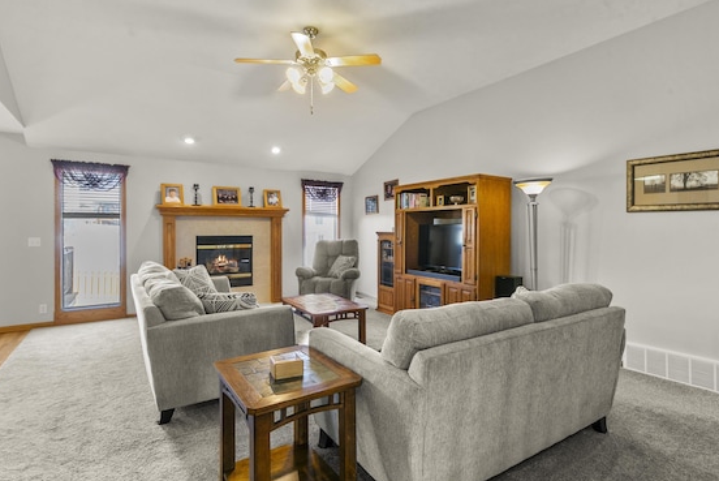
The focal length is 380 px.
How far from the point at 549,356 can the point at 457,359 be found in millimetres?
659

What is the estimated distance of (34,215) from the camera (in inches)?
201

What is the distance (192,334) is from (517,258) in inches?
145

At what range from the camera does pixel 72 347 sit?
13.9ft

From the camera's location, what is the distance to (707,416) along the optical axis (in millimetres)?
2601

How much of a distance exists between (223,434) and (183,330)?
91cm

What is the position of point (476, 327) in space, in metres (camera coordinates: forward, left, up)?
(1.70, -0.52, -0.39)

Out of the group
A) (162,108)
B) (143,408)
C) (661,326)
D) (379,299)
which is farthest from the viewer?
(379,299)

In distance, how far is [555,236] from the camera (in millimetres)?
4192

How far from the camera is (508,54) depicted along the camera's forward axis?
4.07 m

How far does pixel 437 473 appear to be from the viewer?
1539 millimetres

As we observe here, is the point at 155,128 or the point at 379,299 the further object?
the point at 379,299

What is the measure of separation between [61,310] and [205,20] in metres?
4.34

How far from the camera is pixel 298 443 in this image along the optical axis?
6.89 ft

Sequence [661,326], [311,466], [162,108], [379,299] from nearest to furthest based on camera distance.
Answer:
[311,466] < [661,326] < [162,108] < [379,299]

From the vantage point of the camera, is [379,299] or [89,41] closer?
[89,41]

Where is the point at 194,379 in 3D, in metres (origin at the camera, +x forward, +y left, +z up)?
(2.61, 1.12, -0.95)

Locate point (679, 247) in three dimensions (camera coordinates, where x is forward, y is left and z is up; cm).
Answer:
(326, -274, -6)

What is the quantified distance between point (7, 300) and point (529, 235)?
650 centimetres

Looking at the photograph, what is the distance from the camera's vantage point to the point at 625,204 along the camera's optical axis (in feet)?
11.8

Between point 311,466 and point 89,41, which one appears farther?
point 89,41

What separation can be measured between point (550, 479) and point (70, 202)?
6.30m

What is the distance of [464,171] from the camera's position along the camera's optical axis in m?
5.26
